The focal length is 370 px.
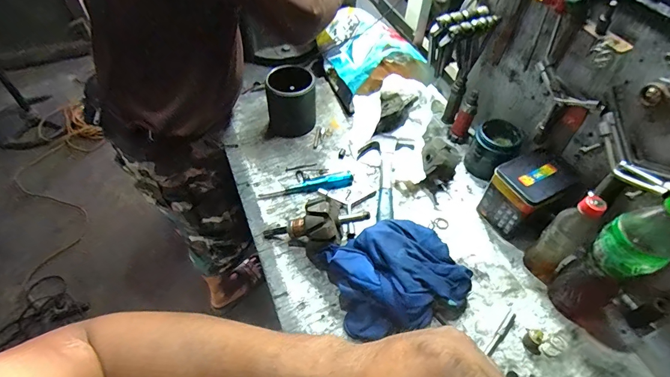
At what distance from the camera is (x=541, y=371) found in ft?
1.893

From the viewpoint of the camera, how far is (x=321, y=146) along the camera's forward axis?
87.5 cm

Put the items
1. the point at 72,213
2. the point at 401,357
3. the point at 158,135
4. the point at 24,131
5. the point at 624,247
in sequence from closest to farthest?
1. the point at 401,357
2. the point at 624,247
3. the point at 158,135
4. the point at 72,213
5. the point at 24,131

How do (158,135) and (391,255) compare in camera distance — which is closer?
(391,255)

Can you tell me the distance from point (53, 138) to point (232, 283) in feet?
4.026

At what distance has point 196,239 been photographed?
1.078 m

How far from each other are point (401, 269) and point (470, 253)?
0.644 feet

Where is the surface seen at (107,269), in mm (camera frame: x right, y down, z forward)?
(-1017, 360, 1658)

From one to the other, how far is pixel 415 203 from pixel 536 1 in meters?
0.414

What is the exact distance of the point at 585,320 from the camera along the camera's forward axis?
607 mm

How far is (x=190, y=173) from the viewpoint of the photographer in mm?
871

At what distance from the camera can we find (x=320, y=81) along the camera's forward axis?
1040 mm

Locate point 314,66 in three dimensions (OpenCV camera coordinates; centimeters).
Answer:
(-6.1, -35.7, 109.1)

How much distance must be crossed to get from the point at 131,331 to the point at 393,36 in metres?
0.864

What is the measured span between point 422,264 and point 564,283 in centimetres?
24.0

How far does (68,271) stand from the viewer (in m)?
1.613

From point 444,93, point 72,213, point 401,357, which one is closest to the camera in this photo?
point 401,357

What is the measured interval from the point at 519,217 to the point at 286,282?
1.426 ft

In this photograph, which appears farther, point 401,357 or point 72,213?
point 72,213

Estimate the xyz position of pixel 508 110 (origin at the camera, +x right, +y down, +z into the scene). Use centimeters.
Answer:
(36.3, -16.4, 77.9)

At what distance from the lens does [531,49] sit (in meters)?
0.681

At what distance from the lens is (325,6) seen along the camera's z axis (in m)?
0.761

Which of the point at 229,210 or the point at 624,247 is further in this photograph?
the point at 229,210
